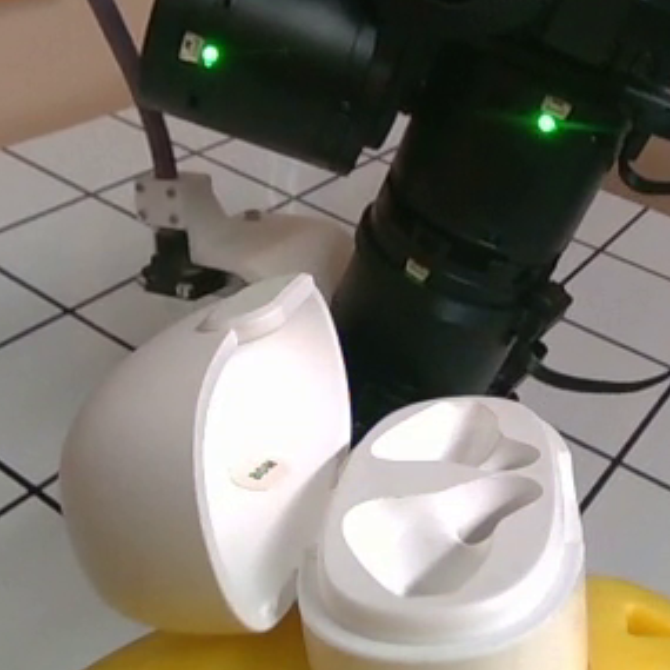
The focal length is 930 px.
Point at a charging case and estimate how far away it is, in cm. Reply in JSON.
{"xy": [215, 478], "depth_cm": 6.4}
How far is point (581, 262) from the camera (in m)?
0.65
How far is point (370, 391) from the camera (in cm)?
27.4
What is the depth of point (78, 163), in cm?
68.1
